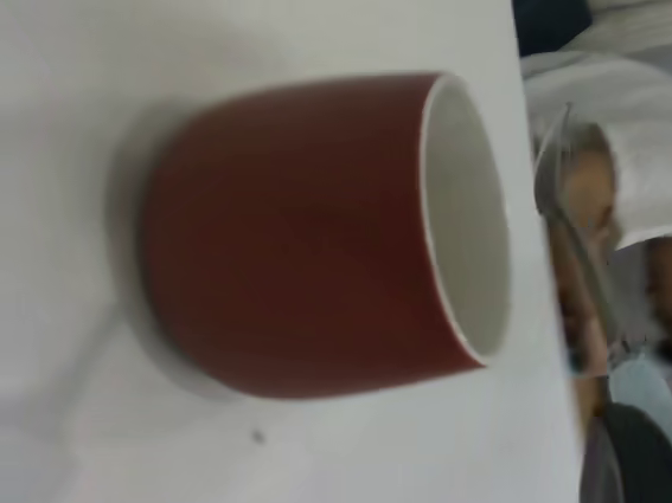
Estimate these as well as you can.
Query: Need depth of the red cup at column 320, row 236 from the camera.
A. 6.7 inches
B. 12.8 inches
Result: A. 6.7 inches
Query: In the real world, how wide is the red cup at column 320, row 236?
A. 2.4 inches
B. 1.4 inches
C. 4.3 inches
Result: C. 4.3 inches
